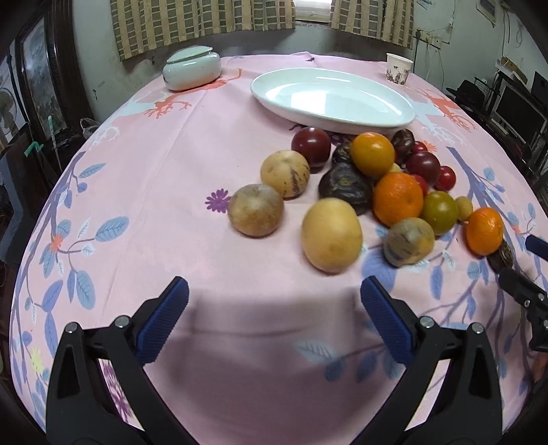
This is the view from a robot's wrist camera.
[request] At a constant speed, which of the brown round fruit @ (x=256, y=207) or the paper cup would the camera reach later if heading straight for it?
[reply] The paper cup.
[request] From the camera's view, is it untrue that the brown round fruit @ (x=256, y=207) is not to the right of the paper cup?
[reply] No.
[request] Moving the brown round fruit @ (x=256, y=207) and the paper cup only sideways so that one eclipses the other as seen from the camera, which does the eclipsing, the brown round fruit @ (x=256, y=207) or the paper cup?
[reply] The brown round fruit.
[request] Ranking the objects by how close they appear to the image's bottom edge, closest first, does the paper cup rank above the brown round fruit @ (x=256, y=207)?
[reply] No.
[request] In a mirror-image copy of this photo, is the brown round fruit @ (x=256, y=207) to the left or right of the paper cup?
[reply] Right.
